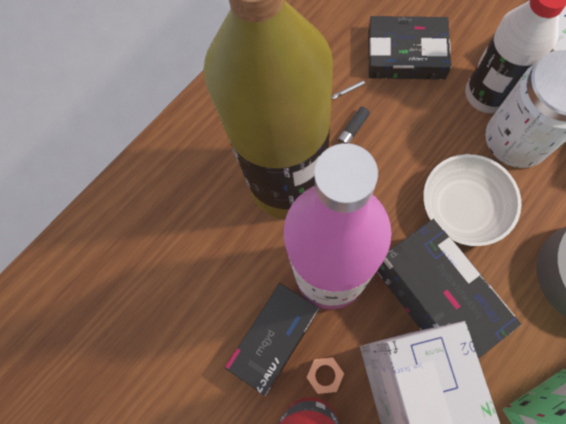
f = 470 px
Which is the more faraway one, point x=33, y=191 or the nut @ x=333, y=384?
point x=33, y=191
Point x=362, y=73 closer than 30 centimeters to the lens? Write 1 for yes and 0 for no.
0
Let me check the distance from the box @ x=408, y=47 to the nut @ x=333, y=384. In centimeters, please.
38.7 centimeters
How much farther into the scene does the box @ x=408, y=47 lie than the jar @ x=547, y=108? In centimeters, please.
13.5 centimeters
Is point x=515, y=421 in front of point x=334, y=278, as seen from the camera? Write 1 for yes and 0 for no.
0
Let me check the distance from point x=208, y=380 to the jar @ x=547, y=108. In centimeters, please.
42.0 centimeters
